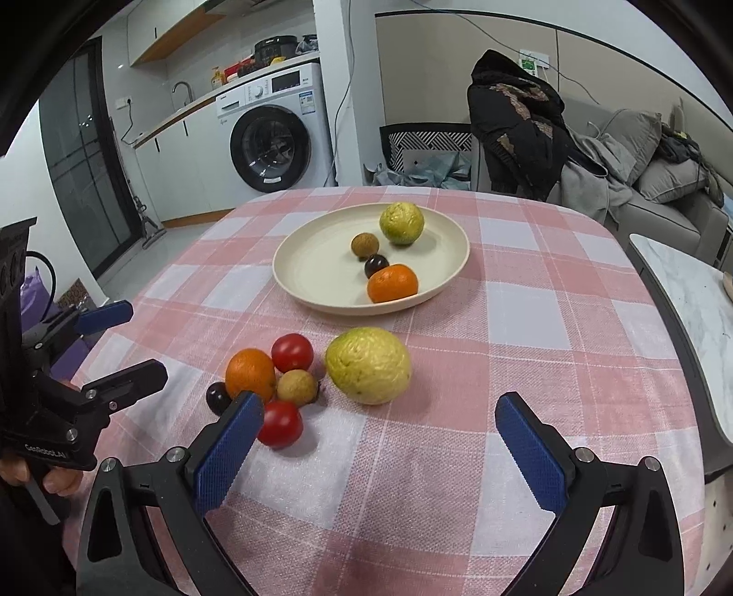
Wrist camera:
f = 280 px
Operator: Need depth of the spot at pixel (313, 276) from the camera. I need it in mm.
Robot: Looks like 268 mm.
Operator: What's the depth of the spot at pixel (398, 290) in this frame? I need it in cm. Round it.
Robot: 20 cm from the camera.
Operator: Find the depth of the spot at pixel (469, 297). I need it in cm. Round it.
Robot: Looks like 23 cm.
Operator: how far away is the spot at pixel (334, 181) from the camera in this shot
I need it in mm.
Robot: It's about 1187 mm away.
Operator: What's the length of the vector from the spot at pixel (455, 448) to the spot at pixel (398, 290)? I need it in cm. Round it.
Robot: It comes to 11 cm.
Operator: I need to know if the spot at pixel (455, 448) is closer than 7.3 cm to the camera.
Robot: no
